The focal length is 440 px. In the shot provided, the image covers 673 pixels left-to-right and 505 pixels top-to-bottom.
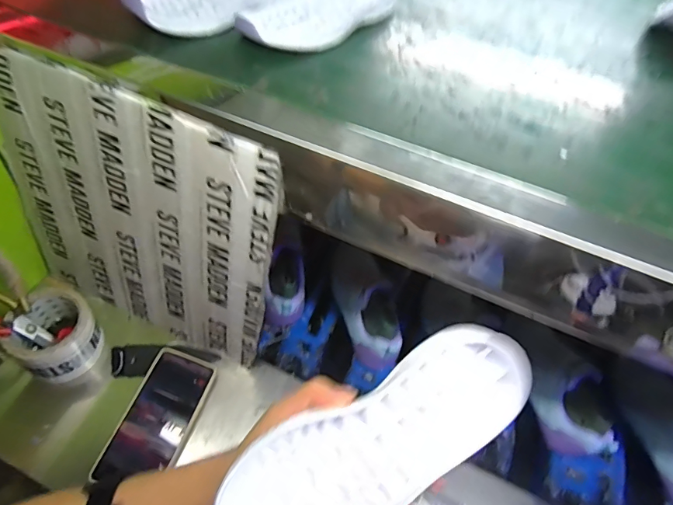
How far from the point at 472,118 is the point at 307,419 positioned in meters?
0.293

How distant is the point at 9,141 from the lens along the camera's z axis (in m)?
0.468

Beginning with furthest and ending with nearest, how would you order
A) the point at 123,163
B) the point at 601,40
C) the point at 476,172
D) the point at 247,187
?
1. the point at 601,40
2. the point at 123,163
3. the point at 247,187
4. the point at 476,172

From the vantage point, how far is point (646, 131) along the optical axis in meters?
0.431

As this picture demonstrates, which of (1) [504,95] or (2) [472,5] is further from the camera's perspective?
(2) [472,5]

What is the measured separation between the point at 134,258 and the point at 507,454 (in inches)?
21.36

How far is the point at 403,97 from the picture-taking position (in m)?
0.412

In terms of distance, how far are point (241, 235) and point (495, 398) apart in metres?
0.258

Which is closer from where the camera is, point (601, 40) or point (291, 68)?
point (291, 68)

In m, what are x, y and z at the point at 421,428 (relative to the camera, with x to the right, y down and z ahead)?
(0.055, 0.116, 0.292)

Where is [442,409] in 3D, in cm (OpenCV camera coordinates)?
(6.9, 10.3, 29.3)

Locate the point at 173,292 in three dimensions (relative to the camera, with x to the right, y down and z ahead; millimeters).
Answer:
(-205, 50, 529)

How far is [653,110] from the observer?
46.0 cm

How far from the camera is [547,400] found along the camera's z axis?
1.970ft

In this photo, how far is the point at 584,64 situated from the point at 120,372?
651mm

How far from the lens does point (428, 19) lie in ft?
1.715

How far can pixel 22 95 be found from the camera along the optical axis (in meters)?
0.416

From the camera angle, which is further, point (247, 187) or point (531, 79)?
point (531, 79)

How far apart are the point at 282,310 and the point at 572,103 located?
0.417 m

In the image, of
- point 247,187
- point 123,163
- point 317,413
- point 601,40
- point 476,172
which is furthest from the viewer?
point 601,40

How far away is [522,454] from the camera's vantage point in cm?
60.0

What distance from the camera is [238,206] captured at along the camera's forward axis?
0.398 m

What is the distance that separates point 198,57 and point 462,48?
0.284 metres
